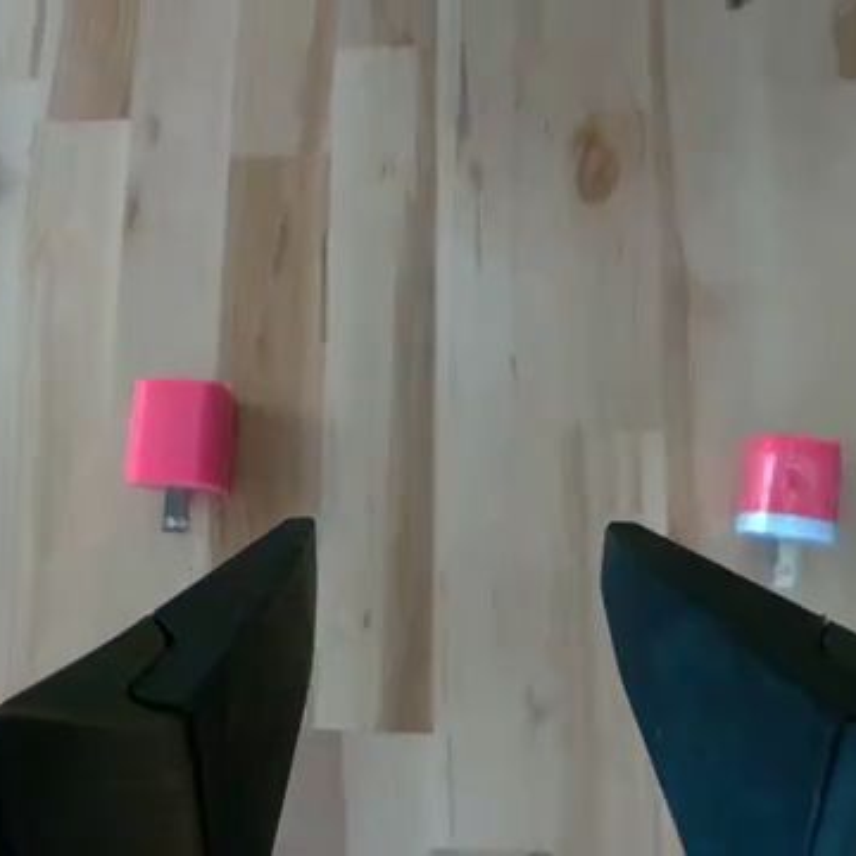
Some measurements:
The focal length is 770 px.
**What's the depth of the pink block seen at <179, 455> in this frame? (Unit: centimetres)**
Estimated at 27.2 centimetres.

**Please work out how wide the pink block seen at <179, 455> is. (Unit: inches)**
Approximately 1.5 inches.

